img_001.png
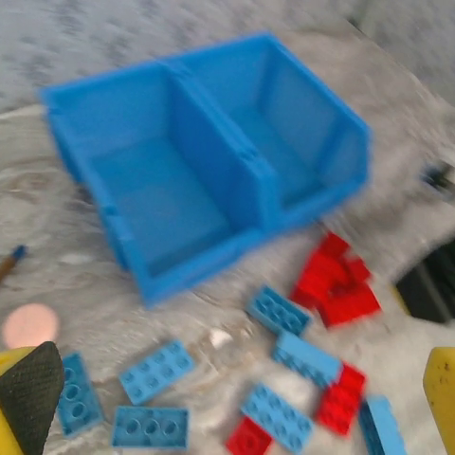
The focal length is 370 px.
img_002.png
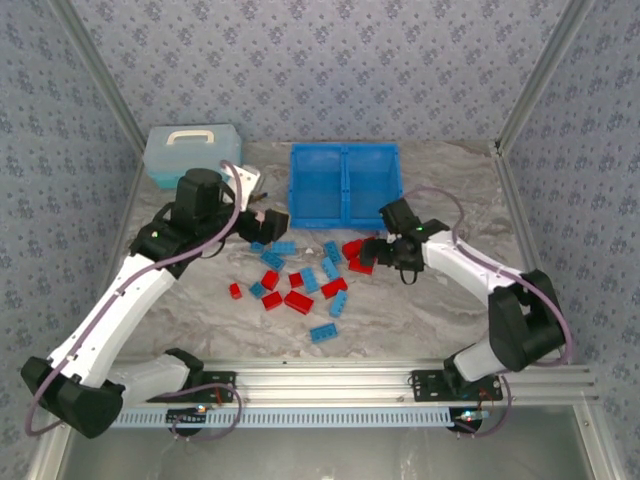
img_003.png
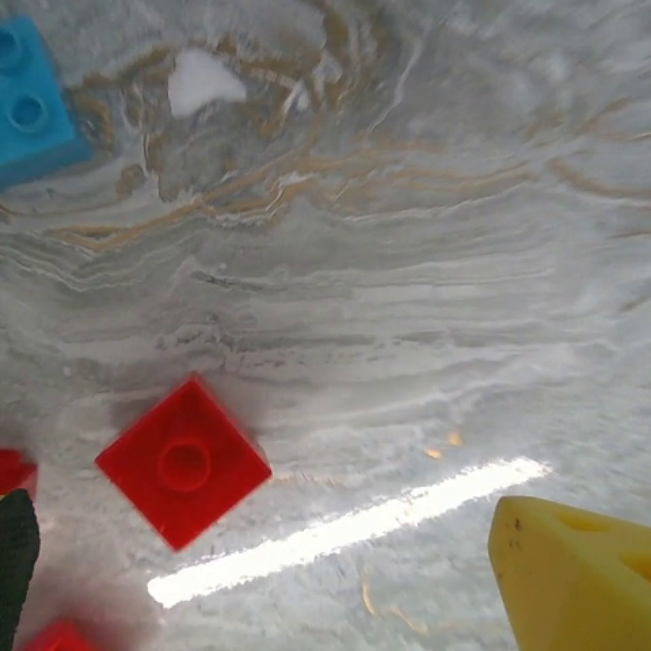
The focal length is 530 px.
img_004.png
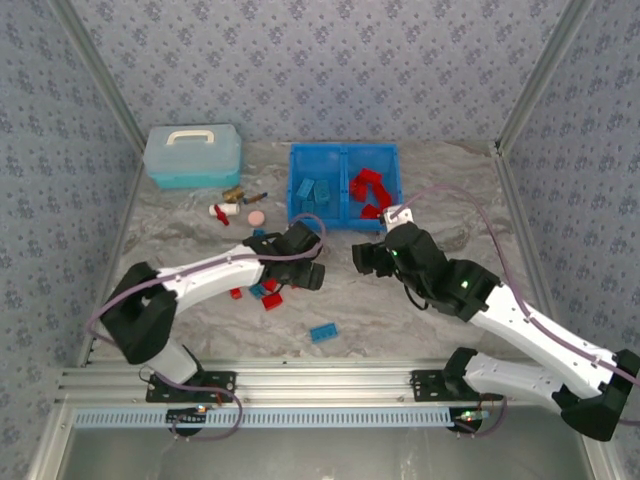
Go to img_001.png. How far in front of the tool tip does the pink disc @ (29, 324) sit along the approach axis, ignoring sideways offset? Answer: Approx. 204 millimeters.
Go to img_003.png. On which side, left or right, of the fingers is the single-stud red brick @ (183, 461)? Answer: I'd say left.
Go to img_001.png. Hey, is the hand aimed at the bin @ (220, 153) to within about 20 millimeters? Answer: No
